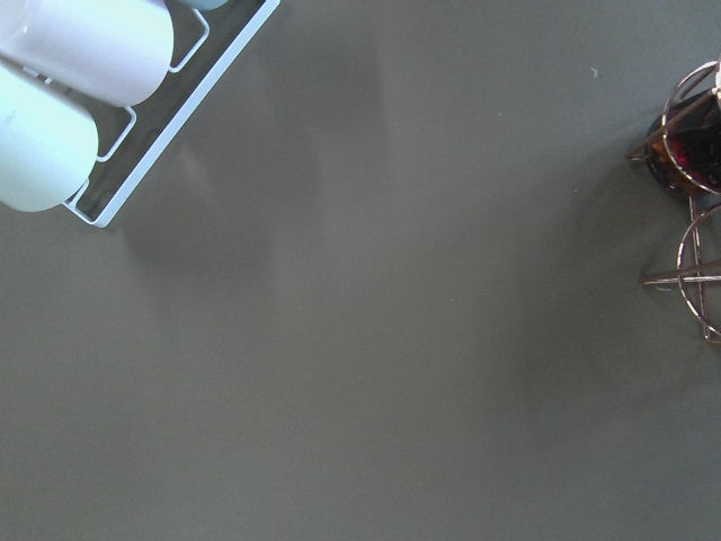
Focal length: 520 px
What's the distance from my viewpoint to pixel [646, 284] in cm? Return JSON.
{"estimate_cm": 36.6}

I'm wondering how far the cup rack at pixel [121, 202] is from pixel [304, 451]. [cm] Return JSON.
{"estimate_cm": 23.4}

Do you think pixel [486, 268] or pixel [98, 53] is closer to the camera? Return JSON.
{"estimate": "pixel [98, 53]"}

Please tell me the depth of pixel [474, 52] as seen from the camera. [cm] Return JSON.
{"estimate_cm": 39.6}

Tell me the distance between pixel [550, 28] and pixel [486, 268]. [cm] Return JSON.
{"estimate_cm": 18.9}

